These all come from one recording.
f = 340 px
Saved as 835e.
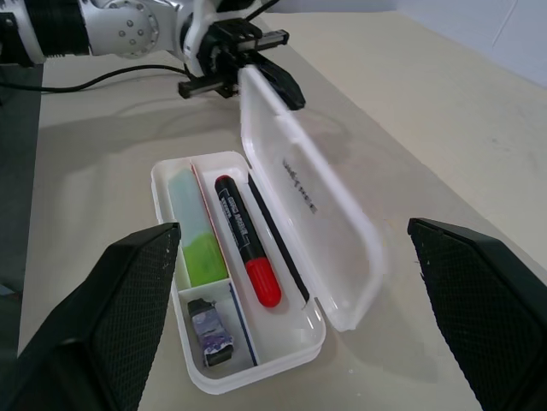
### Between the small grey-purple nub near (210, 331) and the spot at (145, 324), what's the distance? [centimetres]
Approx. 13.3 centimetres

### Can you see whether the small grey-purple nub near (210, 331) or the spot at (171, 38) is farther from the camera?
The spot at (171, 38)

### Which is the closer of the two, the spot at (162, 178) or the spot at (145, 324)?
The spot at (145, 324)

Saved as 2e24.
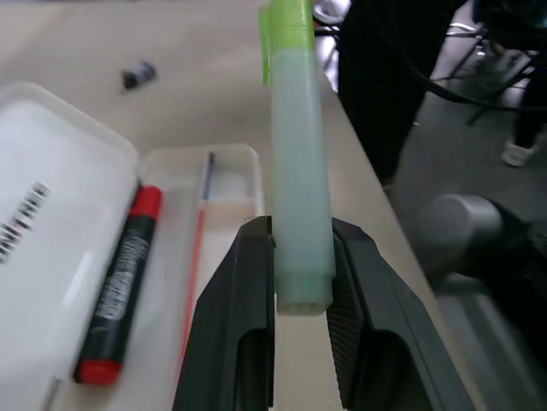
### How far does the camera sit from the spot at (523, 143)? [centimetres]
Approx. 132.8 centimetres

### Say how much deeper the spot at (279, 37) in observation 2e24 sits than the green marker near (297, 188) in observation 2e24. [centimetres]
Approx. 2.1 centimetres

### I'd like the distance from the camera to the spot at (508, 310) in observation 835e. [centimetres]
Approx. 6.2 centimetres

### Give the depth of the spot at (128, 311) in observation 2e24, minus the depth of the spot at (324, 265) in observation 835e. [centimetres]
-6.6 centimetres

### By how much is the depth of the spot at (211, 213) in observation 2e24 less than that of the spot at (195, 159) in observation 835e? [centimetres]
8.4 centimetres

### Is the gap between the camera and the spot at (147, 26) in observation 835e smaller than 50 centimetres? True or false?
True

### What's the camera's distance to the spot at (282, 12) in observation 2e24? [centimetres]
Approx. 10.9 centimetres

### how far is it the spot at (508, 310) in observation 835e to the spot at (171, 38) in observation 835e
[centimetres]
Approx. 34.4 centimetres

